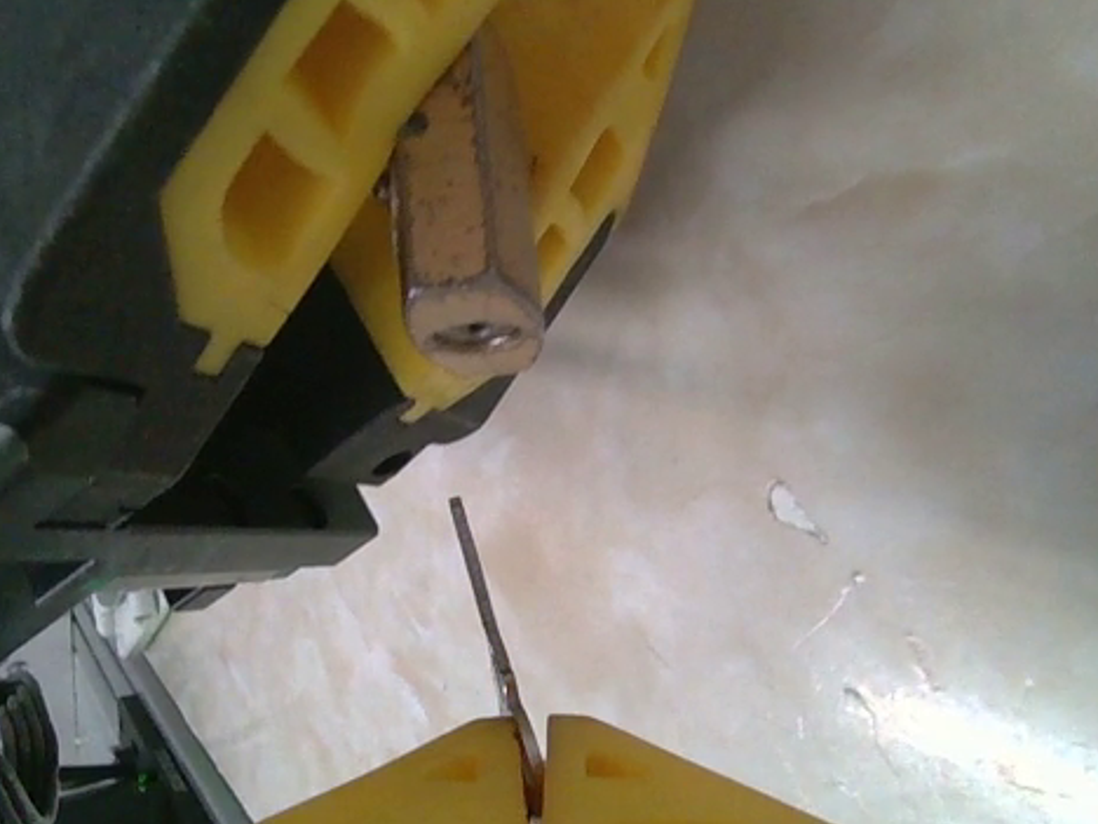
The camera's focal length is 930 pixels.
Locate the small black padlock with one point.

no small black padlock in view

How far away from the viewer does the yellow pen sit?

not in frame

